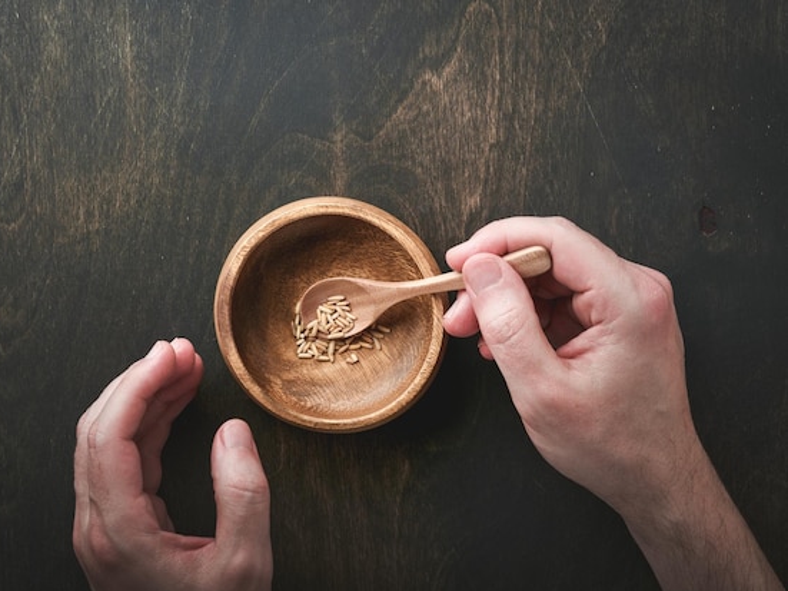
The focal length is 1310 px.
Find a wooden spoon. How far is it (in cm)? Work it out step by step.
Position in the image: (398, 292)
Endpoints: (298, 312), (549, 258)
Span in pixels = sqrt((549 - 298)^2 + (312 - 258)^2) = 257 px
Physical span: about 11.9 cm
Depth = focal length * physical span / span in pixels = 1310 * 11.9 / 257 = 60.7 cm
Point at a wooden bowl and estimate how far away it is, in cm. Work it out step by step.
Position in the image: (279, 289)
Endpoints: (276, 209), (379, 424)
Span in pixels = sqrt((379 - 276)^2 + (424 - 209)^2) = 238 px
Physical span: about 11.1 cm
Depth = focal length * physical span / span in pixels = 1310 * 11.1 / 238 = 61.1 cm
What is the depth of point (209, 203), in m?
0.635
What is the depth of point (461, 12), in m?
0.633
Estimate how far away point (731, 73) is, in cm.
63.6
